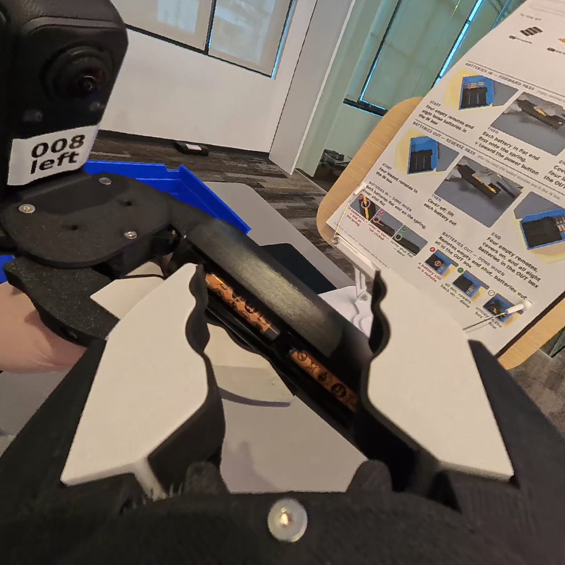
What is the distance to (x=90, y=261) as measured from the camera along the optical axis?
0.142 m

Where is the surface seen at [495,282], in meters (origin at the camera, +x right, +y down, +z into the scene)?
(0.245, 0.001, 0.374)

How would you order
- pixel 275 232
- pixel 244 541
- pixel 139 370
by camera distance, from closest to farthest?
1. pixel 244 541
2. pixel 139 370
3. pixel 275 232

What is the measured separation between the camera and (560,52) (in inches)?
15.51

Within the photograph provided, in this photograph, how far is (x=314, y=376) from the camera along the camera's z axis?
138mm

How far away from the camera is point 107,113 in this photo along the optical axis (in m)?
2.584

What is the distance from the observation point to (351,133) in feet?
14.223

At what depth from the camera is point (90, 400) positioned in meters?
0.074

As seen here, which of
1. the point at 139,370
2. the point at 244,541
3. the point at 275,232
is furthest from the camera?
the point at 275,232

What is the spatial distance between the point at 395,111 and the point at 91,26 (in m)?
0.455

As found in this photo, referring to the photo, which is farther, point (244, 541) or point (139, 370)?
point (139, 370)

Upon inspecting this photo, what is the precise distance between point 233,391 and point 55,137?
128 millimetres

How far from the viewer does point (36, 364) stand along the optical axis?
17.4cm

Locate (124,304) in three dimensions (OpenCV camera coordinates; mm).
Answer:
(-64, 9, 137)

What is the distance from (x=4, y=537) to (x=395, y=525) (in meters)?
0.060

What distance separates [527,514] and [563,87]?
504mm

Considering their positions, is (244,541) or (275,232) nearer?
(244,541)

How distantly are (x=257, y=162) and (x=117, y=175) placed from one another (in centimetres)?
359.7

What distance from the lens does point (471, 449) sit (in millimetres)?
62

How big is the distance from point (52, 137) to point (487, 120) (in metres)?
0.456

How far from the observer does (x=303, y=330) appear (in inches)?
5.24

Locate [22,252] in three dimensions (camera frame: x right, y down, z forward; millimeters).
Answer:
(-104, -12, 137)
